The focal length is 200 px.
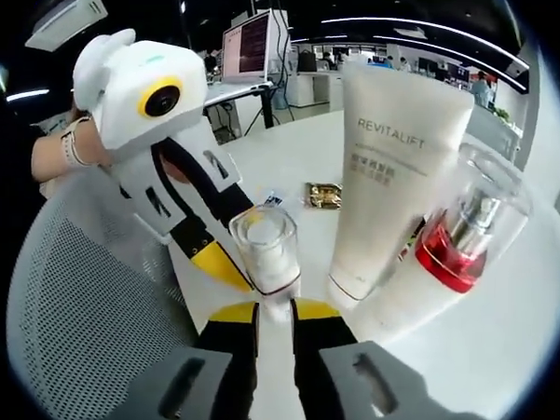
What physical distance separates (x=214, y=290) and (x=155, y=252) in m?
0.122

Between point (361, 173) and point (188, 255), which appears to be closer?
point (361, 173)

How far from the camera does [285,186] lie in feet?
1.029

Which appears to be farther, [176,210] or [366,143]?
[176,210]

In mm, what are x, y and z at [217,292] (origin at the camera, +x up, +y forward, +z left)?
(-88, 188, 66)

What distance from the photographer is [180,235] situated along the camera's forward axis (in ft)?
0.365

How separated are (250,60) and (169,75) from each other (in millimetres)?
559

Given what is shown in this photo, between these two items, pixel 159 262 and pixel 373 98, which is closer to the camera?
pixel 373 98

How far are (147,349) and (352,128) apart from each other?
261 mm

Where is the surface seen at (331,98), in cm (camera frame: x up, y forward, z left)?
(173.3, 261.6, -80.0)

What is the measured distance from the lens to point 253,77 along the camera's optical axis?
48.3cm

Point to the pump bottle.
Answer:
(450, 246)

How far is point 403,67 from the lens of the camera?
9.860ft

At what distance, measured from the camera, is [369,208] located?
0.299 feet

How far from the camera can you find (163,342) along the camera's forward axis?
0.476ft

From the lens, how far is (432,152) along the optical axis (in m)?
0.056

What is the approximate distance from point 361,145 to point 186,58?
10.0cm

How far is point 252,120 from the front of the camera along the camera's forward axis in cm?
191.1
